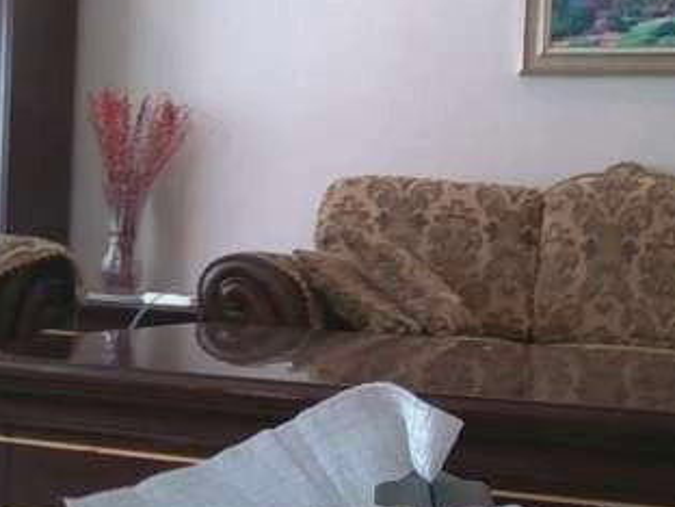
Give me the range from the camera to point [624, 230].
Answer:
8.6 feet.
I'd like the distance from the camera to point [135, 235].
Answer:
10.8 feet.
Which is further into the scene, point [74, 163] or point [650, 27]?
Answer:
Point [74, 163].
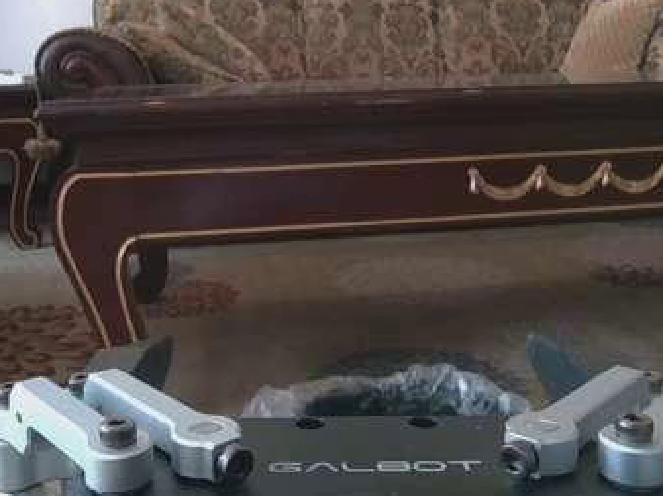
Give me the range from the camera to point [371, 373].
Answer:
4.7 feet.
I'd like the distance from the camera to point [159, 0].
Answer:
9.0 feet.
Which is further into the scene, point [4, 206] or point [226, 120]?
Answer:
Point [4, 206].
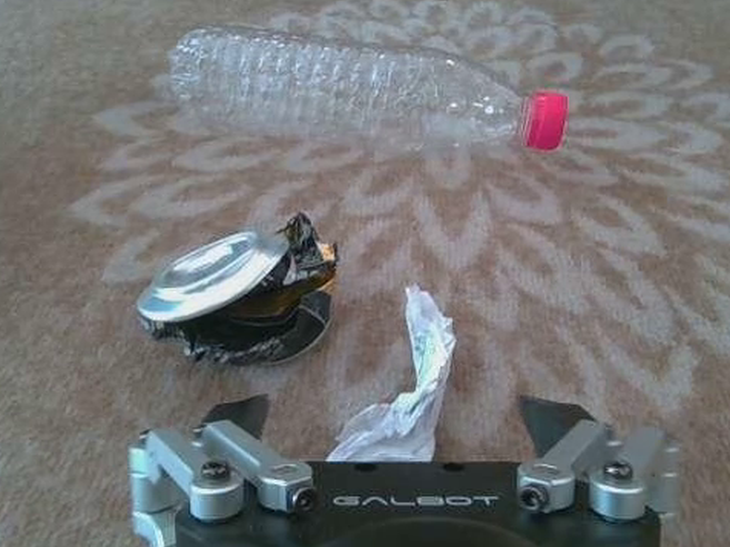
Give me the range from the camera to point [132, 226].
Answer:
1.1 feet.
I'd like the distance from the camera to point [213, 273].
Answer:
0.8 feet.
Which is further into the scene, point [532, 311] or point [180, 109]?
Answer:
Point [180, 109].
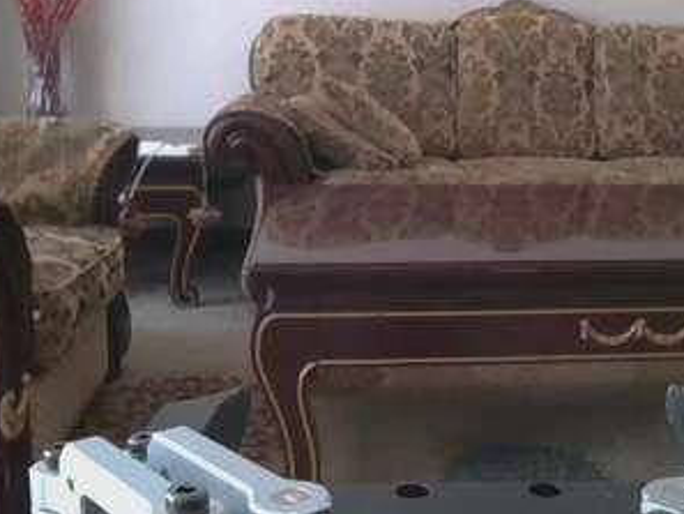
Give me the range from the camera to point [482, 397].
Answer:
7.7 feet.
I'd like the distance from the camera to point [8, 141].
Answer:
7.5 feet.
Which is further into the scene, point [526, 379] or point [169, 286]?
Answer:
Point [169, 286].
